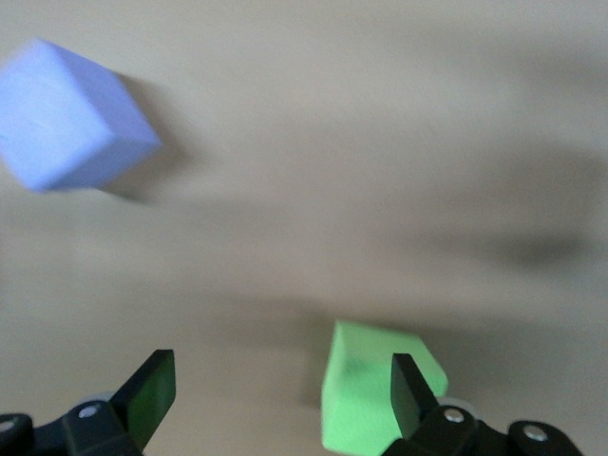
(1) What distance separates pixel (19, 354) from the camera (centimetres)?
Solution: 28.2
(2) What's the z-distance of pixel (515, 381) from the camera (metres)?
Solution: 0.264
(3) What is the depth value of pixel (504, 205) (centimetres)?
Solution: 24.3
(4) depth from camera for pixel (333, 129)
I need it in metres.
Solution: 0.241
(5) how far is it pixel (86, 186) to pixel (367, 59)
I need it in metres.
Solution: 0.197
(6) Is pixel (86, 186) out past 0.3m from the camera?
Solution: no
